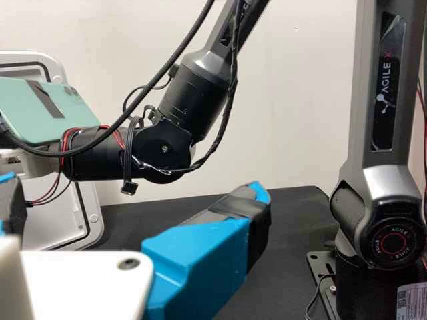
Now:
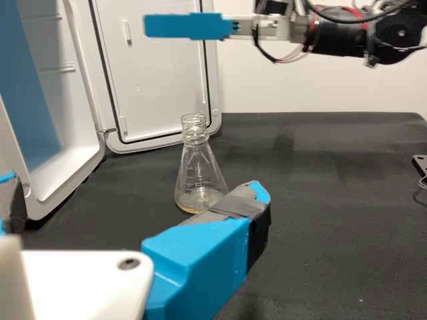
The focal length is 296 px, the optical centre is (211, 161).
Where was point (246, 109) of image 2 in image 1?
[145, 197]
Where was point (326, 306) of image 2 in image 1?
out of view
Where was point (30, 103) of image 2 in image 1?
out of view
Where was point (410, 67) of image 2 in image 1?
[298, 142]
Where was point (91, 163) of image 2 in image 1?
out of view
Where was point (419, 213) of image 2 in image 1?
out of view
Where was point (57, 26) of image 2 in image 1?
out of view
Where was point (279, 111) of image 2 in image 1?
[181, 195]
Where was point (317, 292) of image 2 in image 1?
out of view
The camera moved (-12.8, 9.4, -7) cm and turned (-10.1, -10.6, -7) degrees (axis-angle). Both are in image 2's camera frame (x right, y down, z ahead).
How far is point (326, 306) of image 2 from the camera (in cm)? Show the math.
Same point in image 1: out of view, so can't triangulate
Estimated depth: about 26.8 cm
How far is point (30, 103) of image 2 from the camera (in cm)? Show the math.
Same point in image 1: out of view, so can't triangulate
Estimated depth: about 53.8 cm
